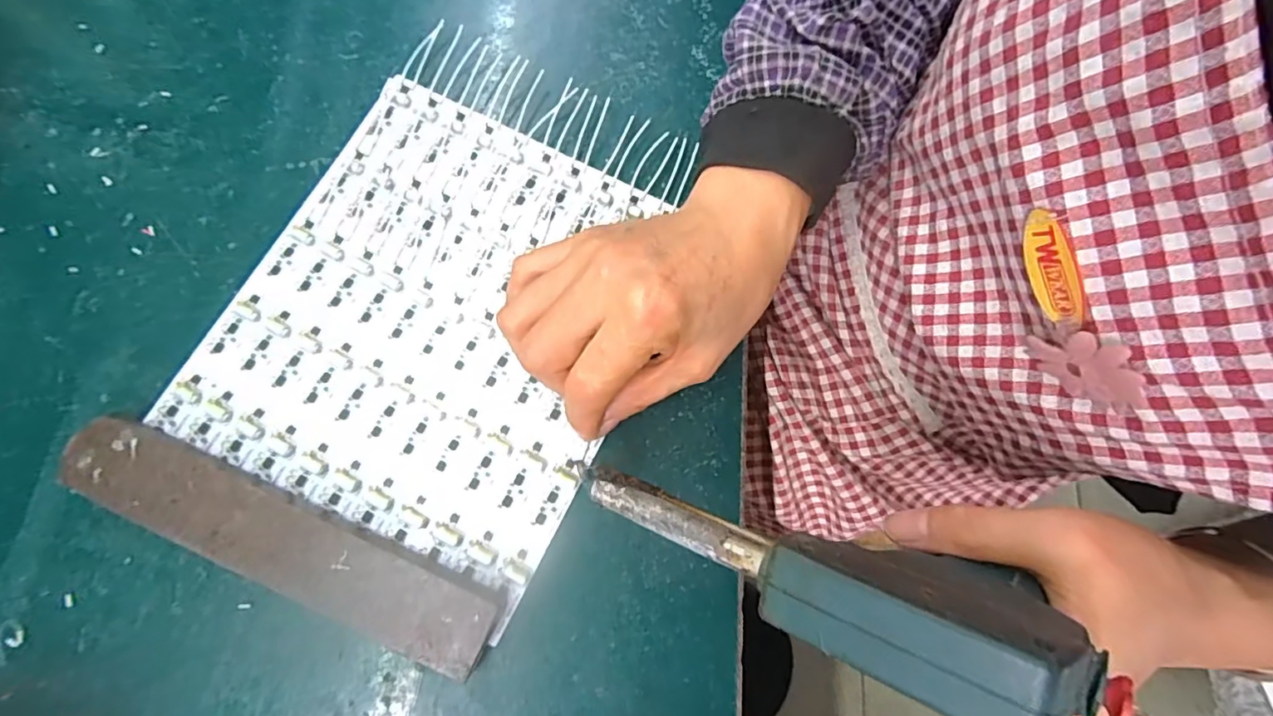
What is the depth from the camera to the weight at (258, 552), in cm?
24.9
